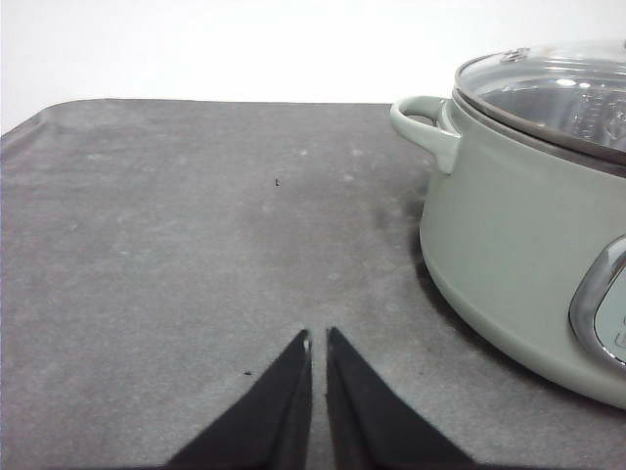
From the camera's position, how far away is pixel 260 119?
25.28 inches

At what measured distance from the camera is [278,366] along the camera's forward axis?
103 mm

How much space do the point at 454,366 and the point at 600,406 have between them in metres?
0.079

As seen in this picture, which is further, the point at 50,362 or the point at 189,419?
the point at 50,362

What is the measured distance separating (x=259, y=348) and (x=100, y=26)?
1.933ft

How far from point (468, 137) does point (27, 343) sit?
0.290 metres

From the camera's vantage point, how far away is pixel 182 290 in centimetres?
32.1

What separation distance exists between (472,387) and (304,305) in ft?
0.392

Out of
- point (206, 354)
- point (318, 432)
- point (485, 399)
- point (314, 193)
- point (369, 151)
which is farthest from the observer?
point (369, 151)

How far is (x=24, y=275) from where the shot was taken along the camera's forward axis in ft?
1.083

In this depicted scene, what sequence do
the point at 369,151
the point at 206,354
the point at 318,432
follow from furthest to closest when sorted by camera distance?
1. the point at 369,151
2. the point at 206,354
3. the point at 318,432

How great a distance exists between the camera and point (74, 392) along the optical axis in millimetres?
247

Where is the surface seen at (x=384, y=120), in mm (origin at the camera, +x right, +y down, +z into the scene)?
(87, -166, 652)

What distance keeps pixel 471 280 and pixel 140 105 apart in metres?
0.606

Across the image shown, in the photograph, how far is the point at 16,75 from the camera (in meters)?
0.666

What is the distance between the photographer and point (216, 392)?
0.819 ft

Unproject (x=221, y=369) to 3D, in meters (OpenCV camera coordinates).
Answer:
(-0.061, 0.080, 0.263)

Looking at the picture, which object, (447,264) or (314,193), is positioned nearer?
(447,264)

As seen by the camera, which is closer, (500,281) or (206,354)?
(500,281)

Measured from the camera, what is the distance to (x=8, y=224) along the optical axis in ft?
1.273

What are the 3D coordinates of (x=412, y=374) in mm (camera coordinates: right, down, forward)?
(51, 83, 263)

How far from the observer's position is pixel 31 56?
0.653 metres

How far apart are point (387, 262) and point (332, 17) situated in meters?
0.457
